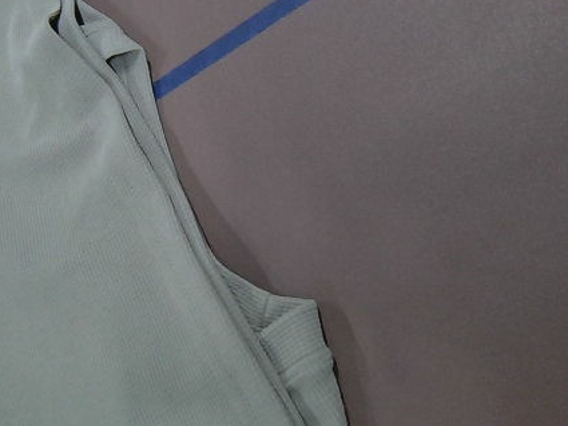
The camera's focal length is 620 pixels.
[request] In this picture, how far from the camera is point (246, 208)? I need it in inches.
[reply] 10.7 in
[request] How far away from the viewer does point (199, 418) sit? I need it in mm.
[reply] 259 mm
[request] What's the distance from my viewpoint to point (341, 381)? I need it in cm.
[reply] 24.1 cm
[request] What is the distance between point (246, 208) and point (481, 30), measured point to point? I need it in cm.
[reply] 11.8 cm
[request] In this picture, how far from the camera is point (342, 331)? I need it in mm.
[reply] 244 mm
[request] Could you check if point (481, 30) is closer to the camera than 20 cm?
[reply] no
